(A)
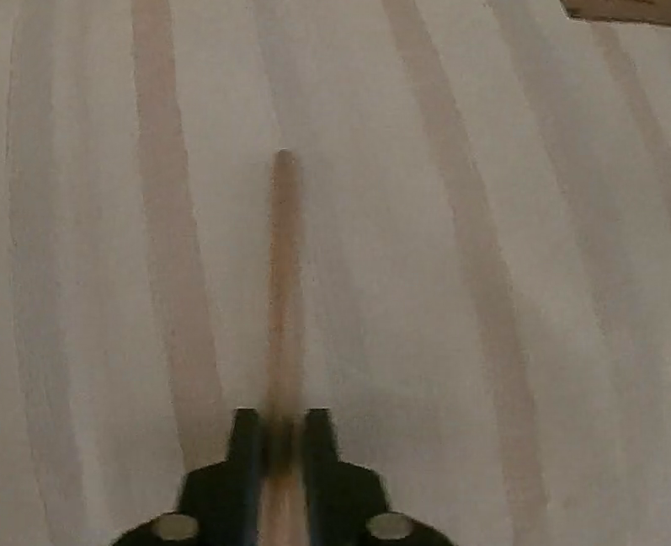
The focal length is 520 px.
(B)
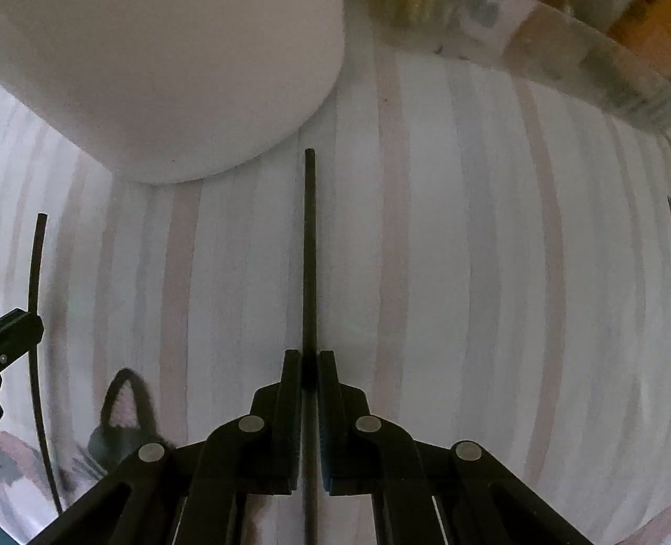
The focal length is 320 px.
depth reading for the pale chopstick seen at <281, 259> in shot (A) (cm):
14.0
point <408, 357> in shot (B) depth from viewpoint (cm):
12.4
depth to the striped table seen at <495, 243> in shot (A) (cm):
14.3
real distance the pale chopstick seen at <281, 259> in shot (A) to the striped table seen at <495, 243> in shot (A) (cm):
6.0
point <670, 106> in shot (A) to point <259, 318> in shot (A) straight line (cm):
16.5
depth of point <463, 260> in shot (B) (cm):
12.8
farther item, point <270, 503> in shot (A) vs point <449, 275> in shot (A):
point <449, 275> in shot (A)
